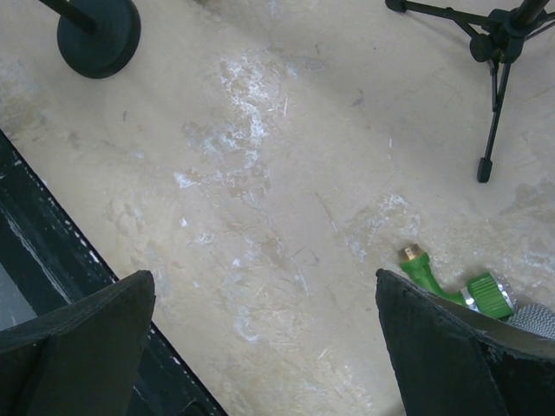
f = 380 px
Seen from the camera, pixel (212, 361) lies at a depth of forty-one centimetres.
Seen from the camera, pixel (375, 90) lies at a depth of thirty-eight centimetres.
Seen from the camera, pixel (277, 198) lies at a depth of forty centimetres.
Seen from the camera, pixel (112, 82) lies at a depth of forty-five centimetres.
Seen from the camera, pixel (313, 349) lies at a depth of thirty-nine centimetres.
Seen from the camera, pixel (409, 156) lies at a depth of thirty-seven centimetres.
